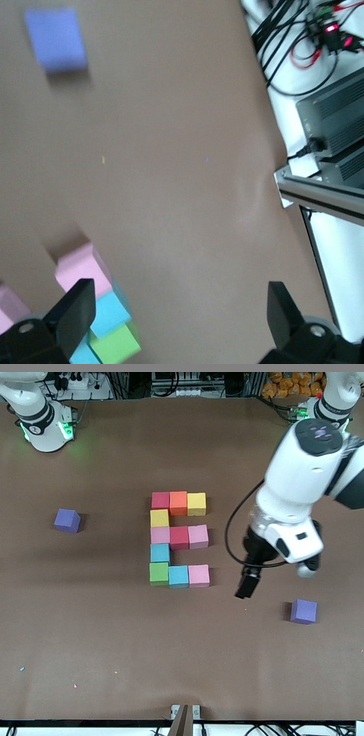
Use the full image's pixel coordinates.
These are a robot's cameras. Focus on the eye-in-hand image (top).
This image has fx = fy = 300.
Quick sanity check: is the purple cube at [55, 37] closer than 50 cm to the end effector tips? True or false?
True
